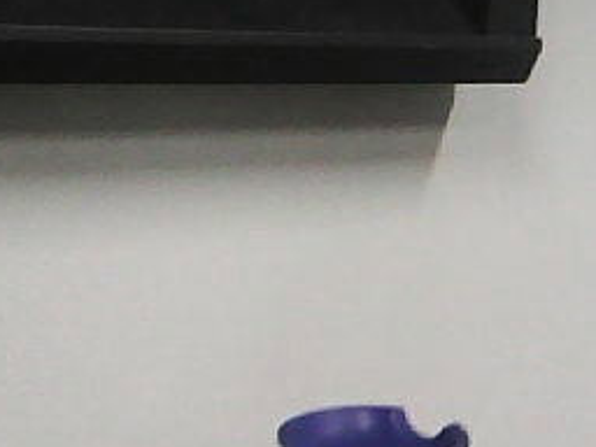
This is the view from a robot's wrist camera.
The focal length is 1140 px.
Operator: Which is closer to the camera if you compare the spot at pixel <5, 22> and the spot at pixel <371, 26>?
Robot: the spot at pixel <5, 22>
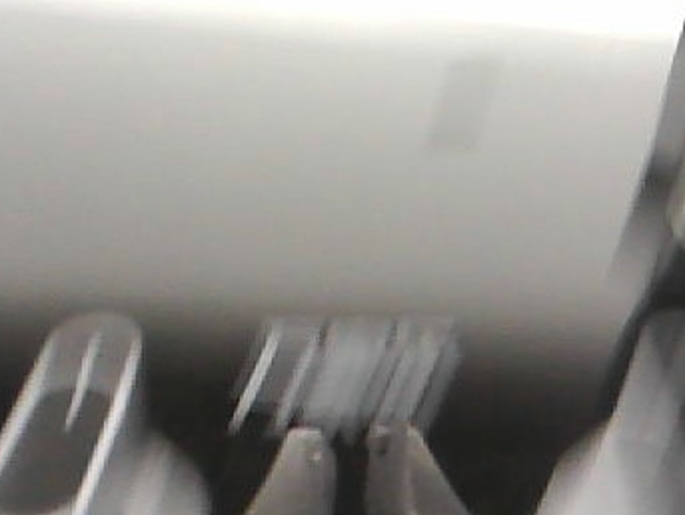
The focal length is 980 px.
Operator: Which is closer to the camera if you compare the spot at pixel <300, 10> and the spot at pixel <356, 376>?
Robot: the spot at pixel <356, 376>
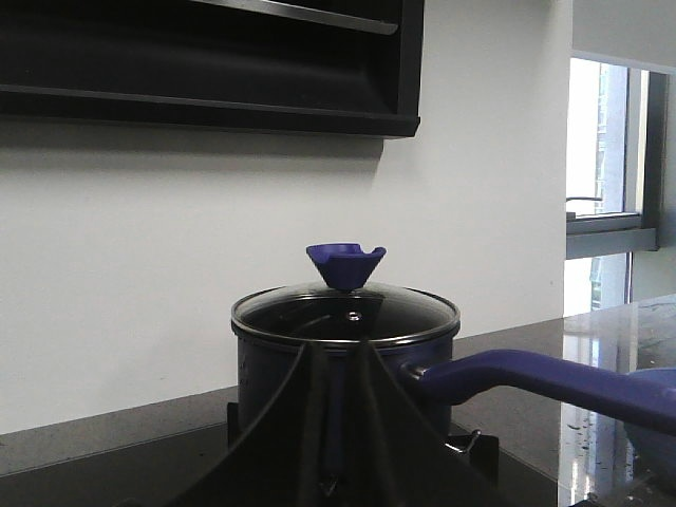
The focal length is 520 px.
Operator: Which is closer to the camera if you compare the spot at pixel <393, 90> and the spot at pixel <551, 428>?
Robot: the spot at pixel <551, 428>
